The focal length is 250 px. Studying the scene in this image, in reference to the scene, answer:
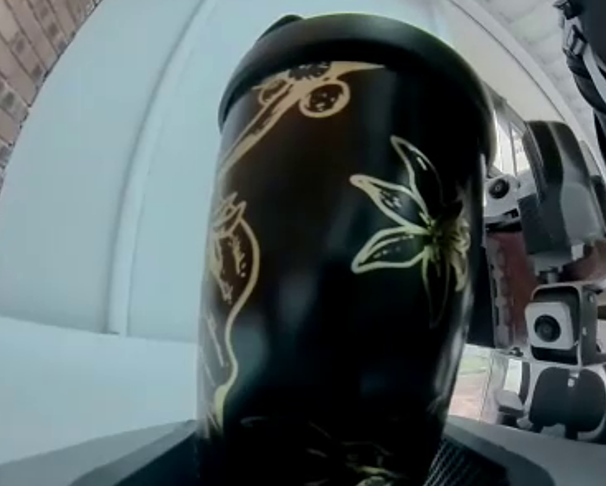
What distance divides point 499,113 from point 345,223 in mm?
2365

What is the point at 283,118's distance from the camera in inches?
2.98

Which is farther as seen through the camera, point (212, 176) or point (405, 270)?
point (212, 176)

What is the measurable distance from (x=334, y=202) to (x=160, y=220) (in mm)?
546

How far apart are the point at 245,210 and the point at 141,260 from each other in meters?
0.525

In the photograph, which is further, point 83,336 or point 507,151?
point 507,151

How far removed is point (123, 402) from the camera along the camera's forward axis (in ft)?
0.658

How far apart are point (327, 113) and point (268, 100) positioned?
0.073ft

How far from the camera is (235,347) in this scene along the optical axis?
6.8 cm

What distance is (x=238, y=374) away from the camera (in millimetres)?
65

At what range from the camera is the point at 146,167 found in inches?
20.09

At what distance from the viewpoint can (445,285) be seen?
2.64 inches

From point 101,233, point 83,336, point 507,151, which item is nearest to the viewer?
point 83,336

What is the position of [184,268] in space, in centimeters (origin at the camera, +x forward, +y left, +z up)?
(50.9, 25.6, -4.8)

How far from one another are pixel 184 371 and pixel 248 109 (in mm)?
362

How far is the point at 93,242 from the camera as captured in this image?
451 mm

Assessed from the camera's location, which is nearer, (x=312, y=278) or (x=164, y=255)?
(x=312, y=278)

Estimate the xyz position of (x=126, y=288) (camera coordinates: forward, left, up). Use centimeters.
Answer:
(45.4, 36.9, -7.9)

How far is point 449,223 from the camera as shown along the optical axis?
7.1 centimetres

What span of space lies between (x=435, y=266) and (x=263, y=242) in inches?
1.94

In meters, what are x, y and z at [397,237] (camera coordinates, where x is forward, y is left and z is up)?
(0.065, -0.025, 0.002)

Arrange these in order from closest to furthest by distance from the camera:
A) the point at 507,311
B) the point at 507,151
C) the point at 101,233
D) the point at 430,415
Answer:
the point at 430,415 → the point at 507,311 → the point at 101,233 → the point at 507,151

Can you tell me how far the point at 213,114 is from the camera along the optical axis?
1.926 ft
